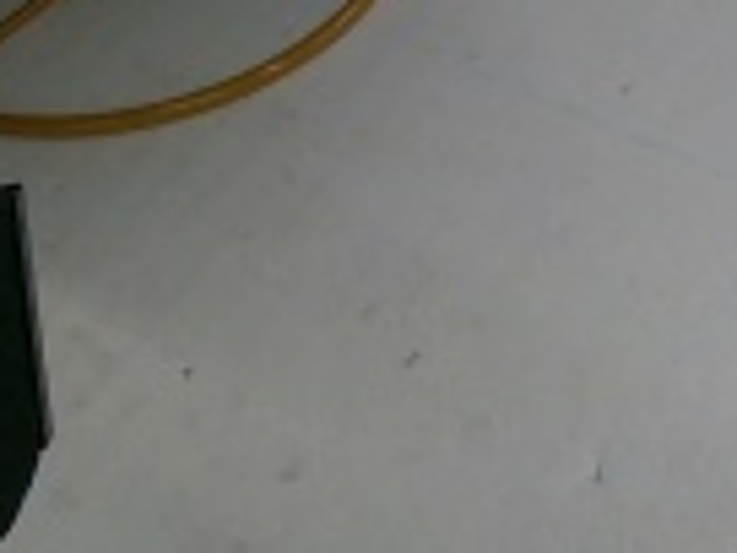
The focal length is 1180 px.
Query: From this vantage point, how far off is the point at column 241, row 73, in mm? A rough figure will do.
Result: 285 mm
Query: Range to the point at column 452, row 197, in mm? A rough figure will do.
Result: 257 mm
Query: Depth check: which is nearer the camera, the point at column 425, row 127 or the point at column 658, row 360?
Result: The point at column 658, row 360
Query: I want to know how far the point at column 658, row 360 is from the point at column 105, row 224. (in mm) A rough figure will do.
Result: 122 mm
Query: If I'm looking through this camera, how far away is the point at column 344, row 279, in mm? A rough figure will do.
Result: 246 mm
